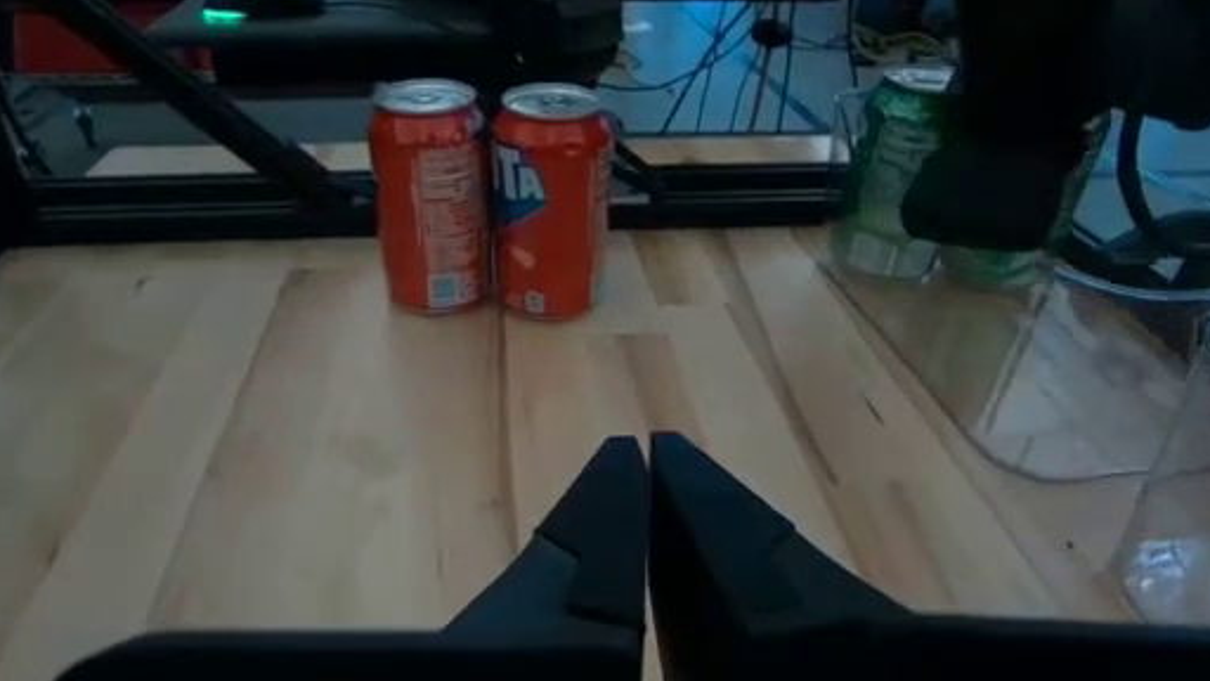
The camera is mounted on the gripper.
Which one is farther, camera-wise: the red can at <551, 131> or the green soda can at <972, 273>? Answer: green soda can
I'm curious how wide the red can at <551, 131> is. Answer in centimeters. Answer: 6.2
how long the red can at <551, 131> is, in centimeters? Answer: 13.0
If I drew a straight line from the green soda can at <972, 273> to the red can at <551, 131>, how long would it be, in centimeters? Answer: 29.2
